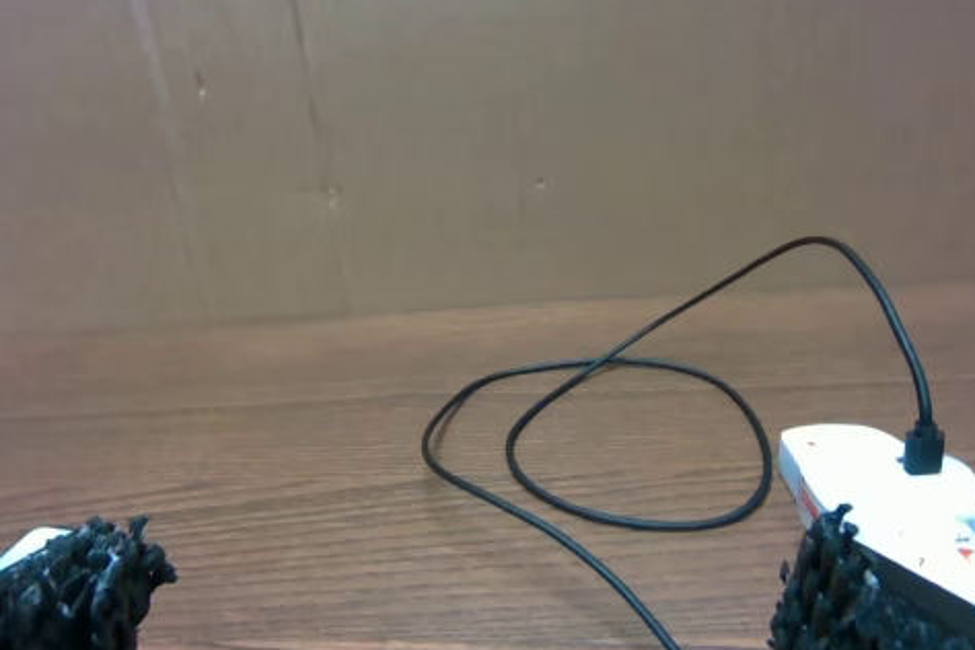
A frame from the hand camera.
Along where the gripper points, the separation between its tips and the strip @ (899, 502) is 146 mm.
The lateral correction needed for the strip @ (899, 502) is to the right.
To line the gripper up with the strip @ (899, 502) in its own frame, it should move 176 mm to the right and 114 mm down.
